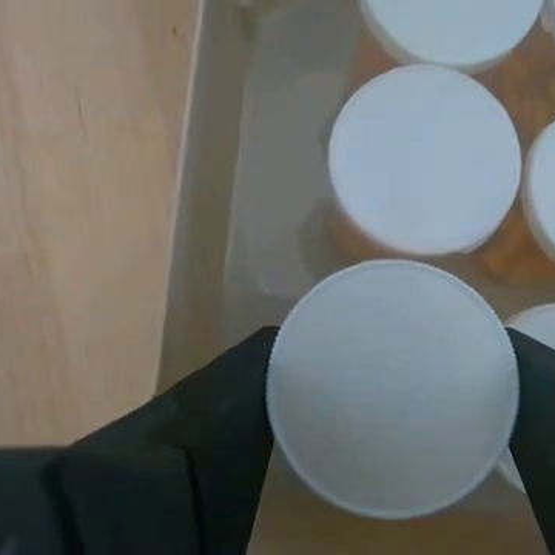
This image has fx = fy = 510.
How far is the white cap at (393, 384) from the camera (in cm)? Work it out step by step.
True size ≈ 4.4 cm
Edges: (393, 261), (393, 518)
Apparent size = 518 − 261 = 257 px
Distance from the camera = focal length × true size ÷ apparent size = 510 × 4.4 ÷ 257 = 8.7 cm
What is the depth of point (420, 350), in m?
0.087
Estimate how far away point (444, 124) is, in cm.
11.6
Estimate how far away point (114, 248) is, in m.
0.182
